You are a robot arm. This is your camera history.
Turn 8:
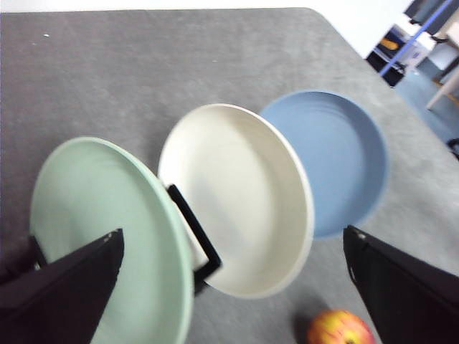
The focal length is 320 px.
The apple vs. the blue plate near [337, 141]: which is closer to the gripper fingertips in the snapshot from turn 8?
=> The apple.
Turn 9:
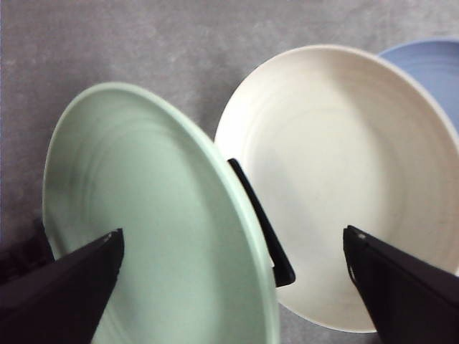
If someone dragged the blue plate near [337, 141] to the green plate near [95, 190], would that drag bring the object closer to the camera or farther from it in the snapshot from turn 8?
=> Closer.
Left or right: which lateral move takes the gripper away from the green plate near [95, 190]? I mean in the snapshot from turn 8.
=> Right.
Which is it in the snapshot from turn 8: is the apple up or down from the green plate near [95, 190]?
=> Down.
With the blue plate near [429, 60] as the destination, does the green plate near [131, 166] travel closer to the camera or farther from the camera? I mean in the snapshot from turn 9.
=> Farther.
